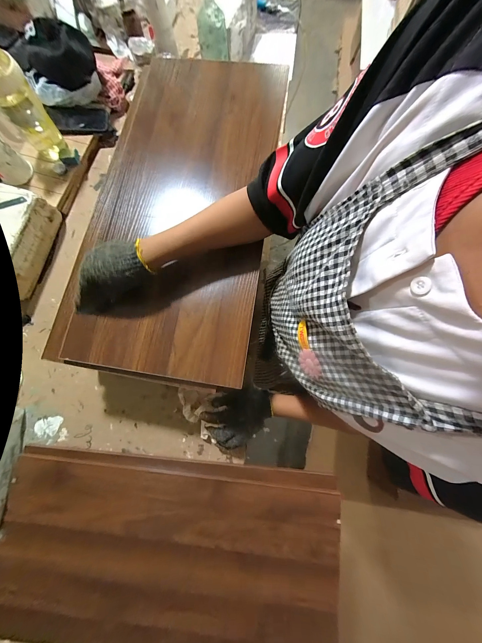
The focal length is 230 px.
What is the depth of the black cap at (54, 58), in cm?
65.0
